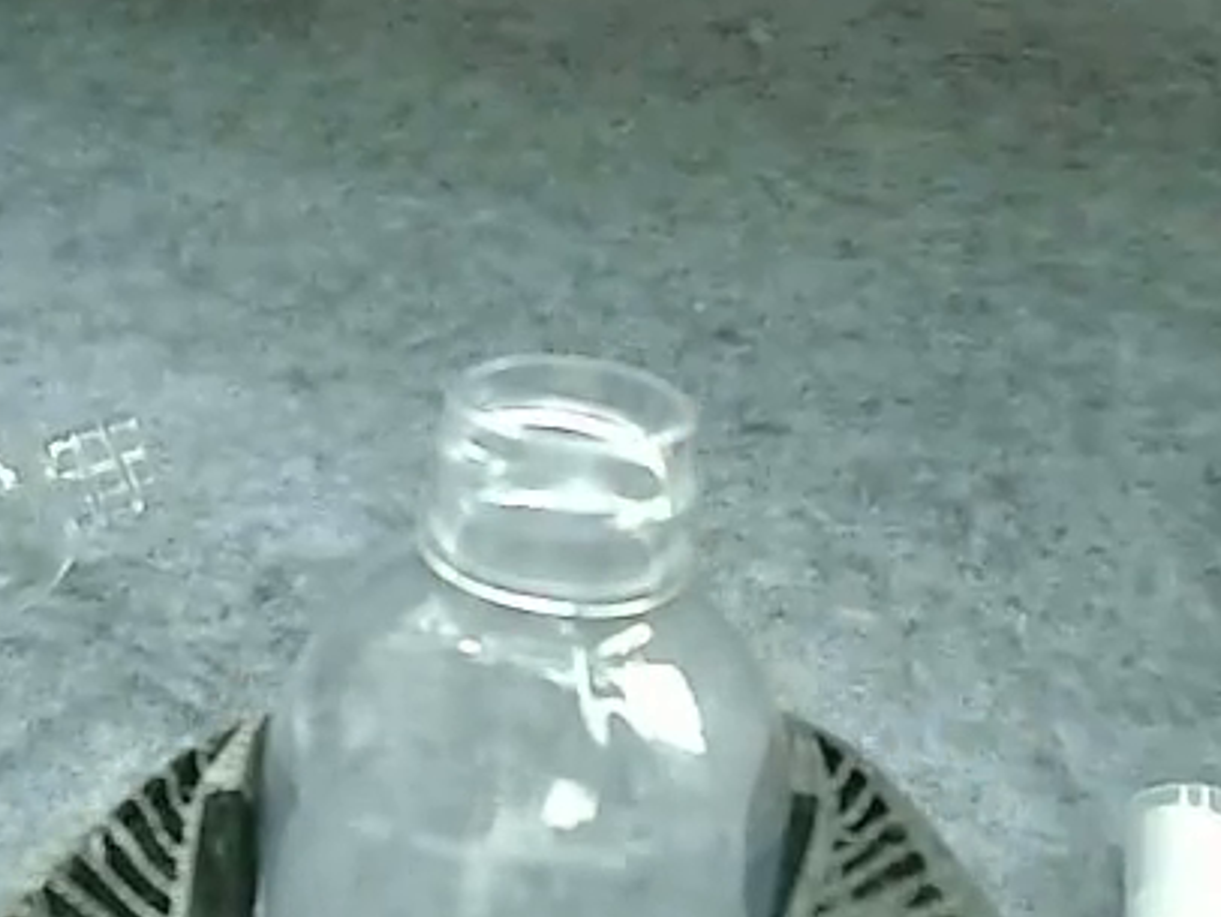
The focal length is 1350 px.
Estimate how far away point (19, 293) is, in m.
0.312
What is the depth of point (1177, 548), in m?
0.244
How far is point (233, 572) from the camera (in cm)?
25.4
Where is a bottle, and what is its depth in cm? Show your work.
Position in the image: (524, 762)
Edges: (263, 784), (786, 784)
Size in pixels = 786 − 263 = 523 px
Physical size ≈ 4.4 cm
Depth = focal length × physical size / size in pixels = 1350 × 4.4 / 523 = 11.4 cm
